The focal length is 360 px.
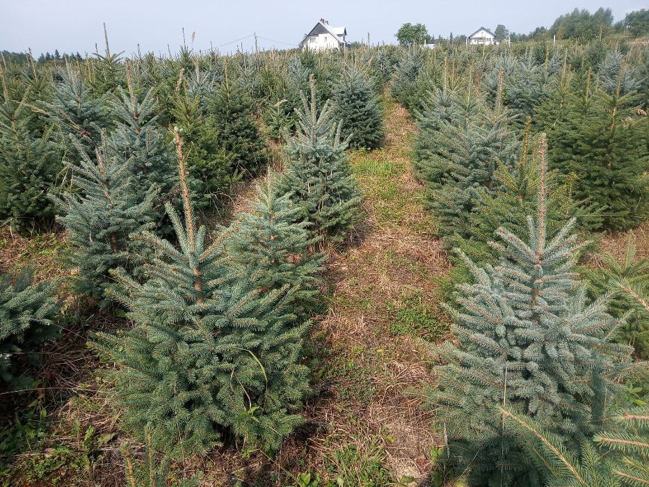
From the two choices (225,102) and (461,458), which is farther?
(225,102)

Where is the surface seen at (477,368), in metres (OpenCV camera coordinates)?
(1.11, 0.90, 2.62)

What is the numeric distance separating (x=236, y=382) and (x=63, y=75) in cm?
685

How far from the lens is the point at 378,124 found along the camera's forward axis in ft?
31.8

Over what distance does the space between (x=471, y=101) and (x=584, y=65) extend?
1346 centimetres

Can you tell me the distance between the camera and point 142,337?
2799 mm

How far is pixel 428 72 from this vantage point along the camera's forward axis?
477 inches

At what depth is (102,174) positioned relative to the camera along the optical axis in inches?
159

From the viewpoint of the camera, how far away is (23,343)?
337 centimetres

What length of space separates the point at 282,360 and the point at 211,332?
626 millimetres

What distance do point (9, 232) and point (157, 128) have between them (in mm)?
2939

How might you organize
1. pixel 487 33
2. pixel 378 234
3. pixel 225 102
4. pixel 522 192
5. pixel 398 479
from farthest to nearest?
pixel 487 33, pixel 225 102, pixel 378 234, pixel 522 192, pixel 398 479

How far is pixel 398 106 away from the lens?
46.9 ft

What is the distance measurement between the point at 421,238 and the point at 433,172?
1221 mm

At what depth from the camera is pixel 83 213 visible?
3950 mm

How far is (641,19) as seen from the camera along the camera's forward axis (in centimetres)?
7849

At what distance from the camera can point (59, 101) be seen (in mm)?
6102

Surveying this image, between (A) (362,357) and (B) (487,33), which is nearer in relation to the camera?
(A) (362,357)

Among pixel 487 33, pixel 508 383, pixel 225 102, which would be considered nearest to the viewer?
pixel 508 383

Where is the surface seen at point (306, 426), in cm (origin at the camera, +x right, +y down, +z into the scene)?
(-17, 172, 342)

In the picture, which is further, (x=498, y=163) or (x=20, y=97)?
(x=20, y=97)

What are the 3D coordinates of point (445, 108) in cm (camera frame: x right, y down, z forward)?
(263, -294, 789)

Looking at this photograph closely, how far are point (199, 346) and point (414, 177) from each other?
6679mm
